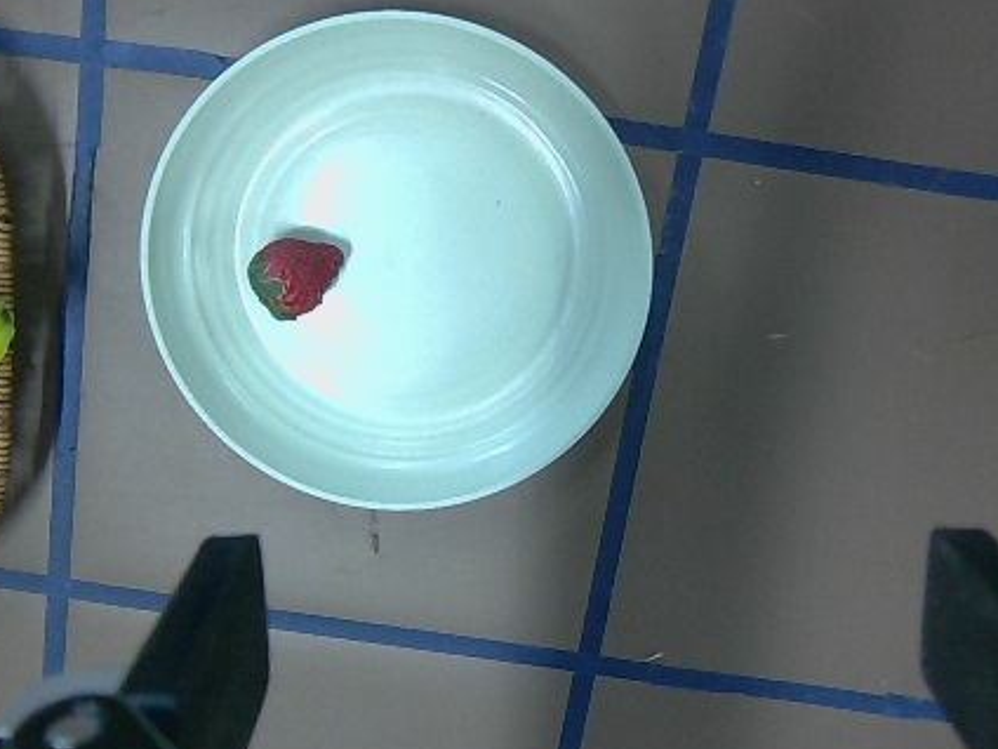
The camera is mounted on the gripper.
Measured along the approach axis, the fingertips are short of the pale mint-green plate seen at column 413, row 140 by 28.5 cm.
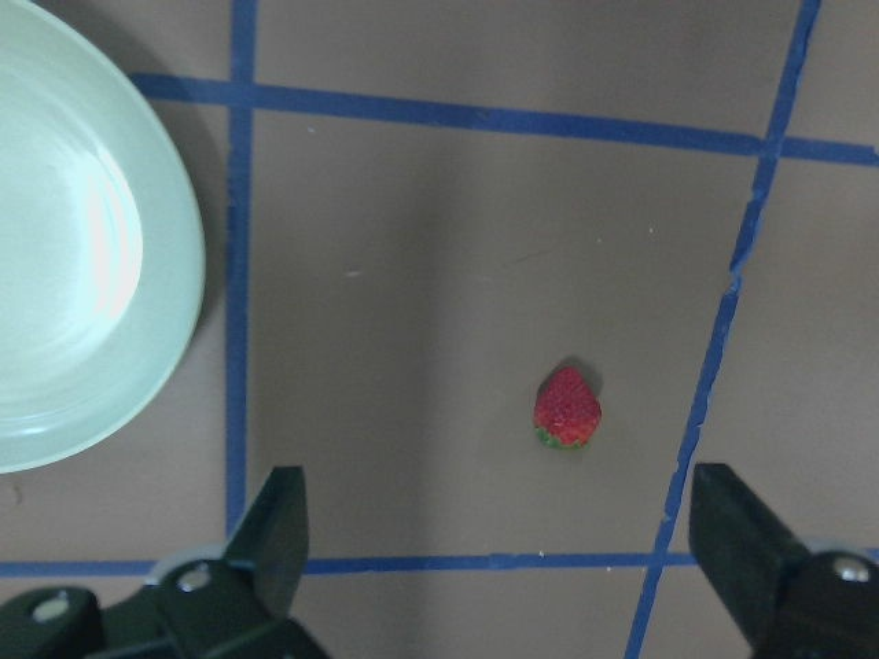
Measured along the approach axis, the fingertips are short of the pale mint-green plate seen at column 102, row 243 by 11.5 cm.
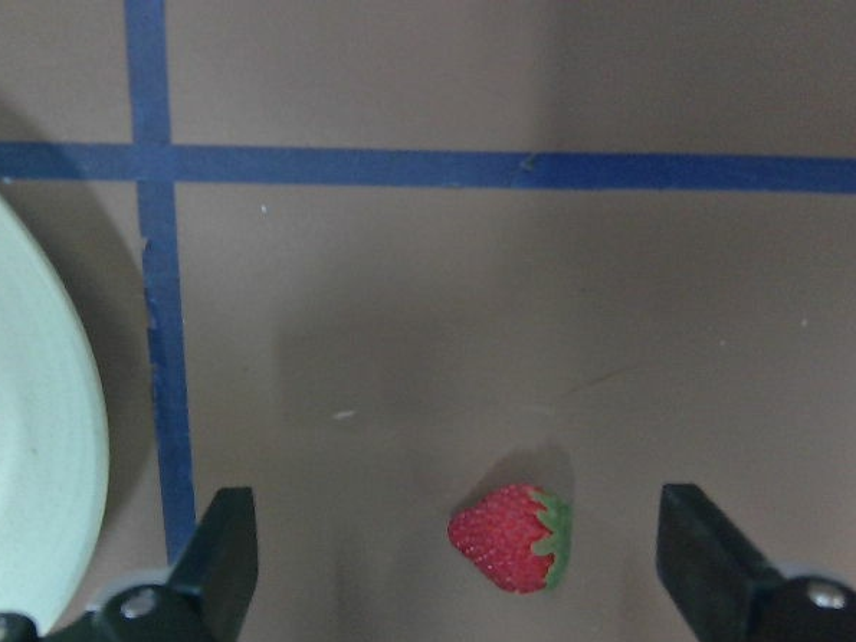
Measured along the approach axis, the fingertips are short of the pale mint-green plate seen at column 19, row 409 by 2.7 cm.
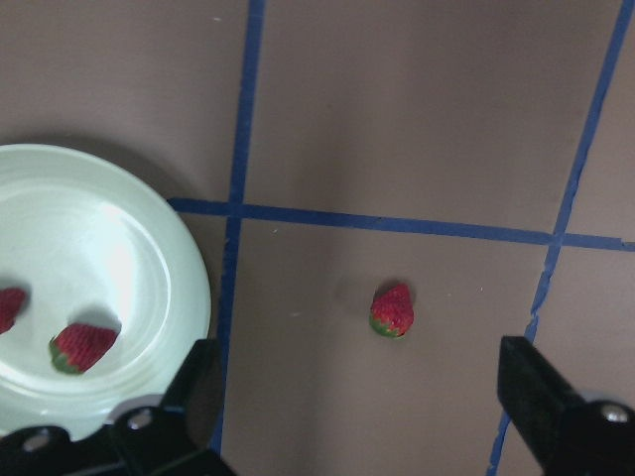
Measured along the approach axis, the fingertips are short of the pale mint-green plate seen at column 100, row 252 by 14.3 cm.
